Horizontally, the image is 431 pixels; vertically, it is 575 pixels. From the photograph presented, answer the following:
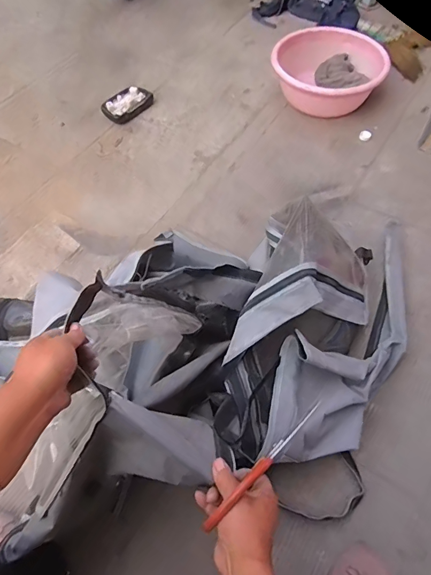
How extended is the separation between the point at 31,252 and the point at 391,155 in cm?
103.1

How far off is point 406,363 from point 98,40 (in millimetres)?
1596

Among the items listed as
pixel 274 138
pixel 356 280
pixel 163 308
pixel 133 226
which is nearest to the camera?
pixel 163 308

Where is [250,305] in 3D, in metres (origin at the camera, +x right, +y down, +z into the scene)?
(0.056, 0.029, 0.648)

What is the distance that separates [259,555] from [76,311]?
33.1 cm

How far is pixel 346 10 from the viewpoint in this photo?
162.9cm

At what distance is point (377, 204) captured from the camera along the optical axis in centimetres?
107.1

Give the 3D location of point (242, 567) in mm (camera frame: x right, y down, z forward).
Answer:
(26, 267, 388)

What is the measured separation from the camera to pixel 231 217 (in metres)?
1.079

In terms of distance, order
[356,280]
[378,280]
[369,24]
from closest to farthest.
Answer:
1. [356,280]
2. [378,280]
3. [369,24]

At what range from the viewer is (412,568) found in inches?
25.65

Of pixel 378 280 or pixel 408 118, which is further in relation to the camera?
pixel 408 118

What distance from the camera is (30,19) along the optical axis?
1709mm

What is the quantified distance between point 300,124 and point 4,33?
4.250 feet

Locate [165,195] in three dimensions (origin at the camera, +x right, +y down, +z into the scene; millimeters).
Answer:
(-137, -253, 1115)

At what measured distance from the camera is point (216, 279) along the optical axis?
67.8cm

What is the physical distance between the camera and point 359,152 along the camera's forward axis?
3.917ft

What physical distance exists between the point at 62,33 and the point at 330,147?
4.235ft

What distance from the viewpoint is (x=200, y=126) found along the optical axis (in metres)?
1.294

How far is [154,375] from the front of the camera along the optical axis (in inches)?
25.08

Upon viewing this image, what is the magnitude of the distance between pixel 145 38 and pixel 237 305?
4.644 ft

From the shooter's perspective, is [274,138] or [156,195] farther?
[274,138]

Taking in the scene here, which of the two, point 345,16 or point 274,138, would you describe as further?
point 345,16
